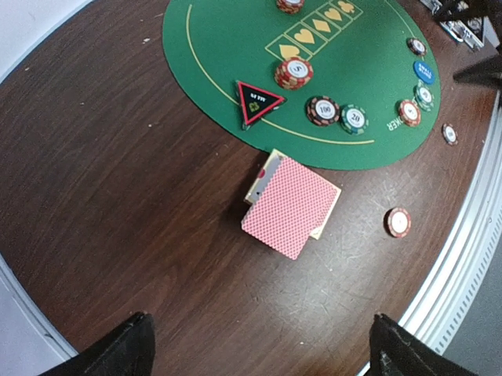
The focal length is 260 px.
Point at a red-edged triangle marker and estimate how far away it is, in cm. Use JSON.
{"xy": [256, 100], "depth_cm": 30.2}
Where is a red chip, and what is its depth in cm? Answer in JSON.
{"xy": [293, 72], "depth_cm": 30.1}
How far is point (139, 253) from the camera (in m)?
0.269
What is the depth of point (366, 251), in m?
0.306
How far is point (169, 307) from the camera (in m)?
0.264
